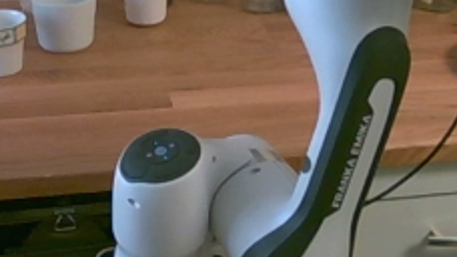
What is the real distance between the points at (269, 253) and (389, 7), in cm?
21.4
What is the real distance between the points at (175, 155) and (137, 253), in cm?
9.7
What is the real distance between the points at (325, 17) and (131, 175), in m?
0.21
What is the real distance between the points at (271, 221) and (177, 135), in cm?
11.2
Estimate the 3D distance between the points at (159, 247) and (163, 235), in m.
0.01
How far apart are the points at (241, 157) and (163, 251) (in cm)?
10.8
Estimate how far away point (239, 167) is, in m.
0.71
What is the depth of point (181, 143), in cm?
69.4
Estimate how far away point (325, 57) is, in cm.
60.5
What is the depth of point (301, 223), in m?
0.63
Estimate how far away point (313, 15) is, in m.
0.61
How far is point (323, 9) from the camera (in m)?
0.61
